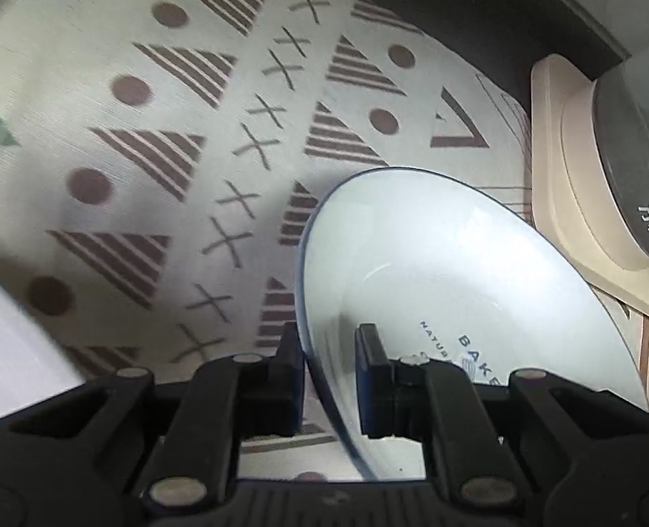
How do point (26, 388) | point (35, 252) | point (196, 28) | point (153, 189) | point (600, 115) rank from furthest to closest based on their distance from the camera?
point (600, 115) > point (196, 28) > point (153, 189) > point (35, 252) > point (26, 388)

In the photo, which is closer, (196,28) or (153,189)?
(153,189)

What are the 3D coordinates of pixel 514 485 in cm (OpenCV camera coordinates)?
(2.5, 3.0, 6.4)

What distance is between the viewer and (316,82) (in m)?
0.248

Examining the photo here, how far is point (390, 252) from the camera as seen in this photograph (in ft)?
0.652

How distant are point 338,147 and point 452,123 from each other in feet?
0.264

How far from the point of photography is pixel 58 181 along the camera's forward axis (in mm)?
179

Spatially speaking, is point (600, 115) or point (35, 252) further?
point (600, 115)

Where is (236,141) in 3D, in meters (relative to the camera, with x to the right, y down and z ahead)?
(-0.038, -0.052, 0.220)

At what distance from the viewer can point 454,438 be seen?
3.02 inches

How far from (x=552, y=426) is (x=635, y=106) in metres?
0.261

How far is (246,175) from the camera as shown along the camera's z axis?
8.65 inches

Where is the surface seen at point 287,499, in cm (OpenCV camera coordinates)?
(-0.5, 3.0, 6.1)

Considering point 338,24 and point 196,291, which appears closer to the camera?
point 196,291

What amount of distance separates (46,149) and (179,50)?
0.245ft

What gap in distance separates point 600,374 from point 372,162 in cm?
14.7

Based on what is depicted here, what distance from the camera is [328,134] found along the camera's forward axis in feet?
0.805

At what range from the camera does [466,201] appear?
0.714 ft

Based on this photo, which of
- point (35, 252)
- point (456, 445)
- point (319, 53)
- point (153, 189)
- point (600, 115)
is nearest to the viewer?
point (456, 445)

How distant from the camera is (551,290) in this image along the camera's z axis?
221 mm

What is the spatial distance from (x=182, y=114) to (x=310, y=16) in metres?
0.094

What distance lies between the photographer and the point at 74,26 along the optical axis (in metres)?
0.189
